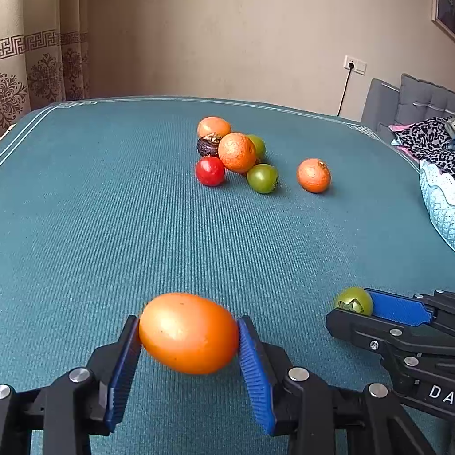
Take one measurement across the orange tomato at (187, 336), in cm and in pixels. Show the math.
True span: about 3.2 cm
Edge pixels: (176, 370), (201, 297)
Apparent span = sqrt((201 - 176)^2 + (370 - 297)^2) = 77 px
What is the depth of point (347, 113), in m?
1.376
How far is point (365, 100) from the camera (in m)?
1.295
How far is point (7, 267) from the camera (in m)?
0.169
